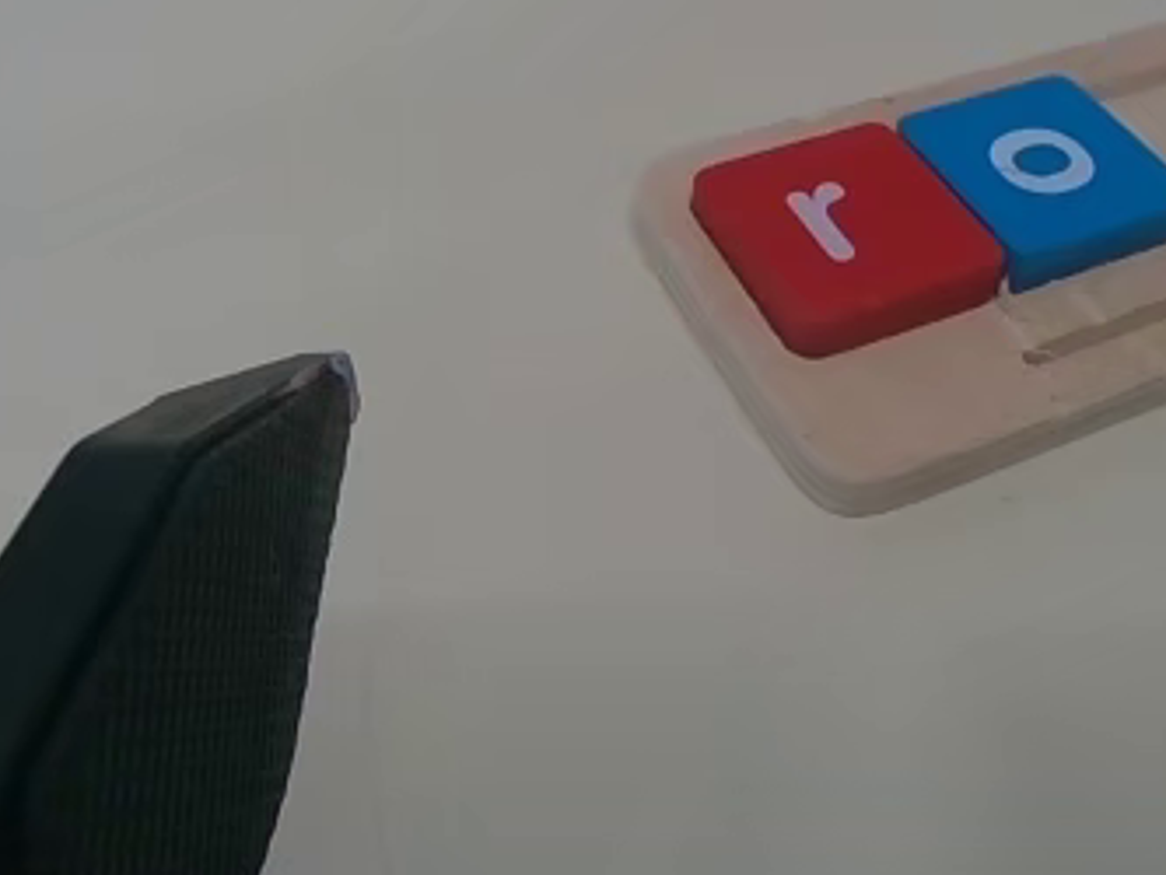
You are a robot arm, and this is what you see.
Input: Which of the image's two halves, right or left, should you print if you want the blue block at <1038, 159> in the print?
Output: right
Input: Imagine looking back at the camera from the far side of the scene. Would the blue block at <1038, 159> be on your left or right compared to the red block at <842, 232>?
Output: left
